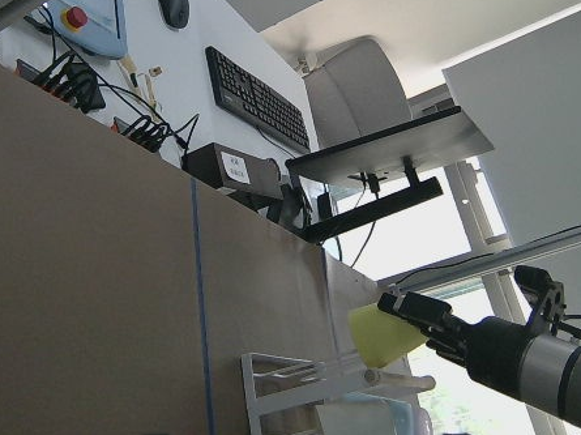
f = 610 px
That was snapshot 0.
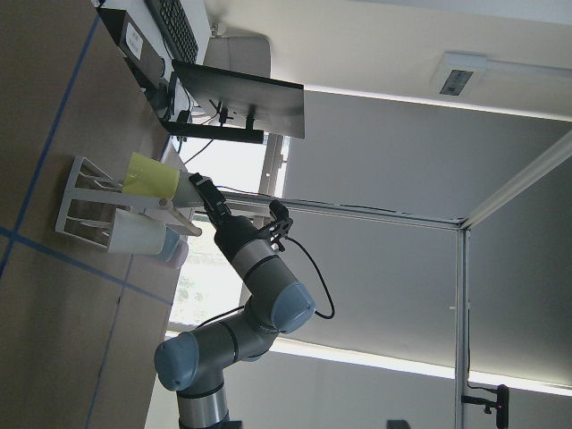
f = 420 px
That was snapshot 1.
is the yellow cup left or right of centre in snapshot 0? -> right
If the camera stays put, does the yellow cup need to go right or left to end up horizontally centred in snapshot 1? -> right
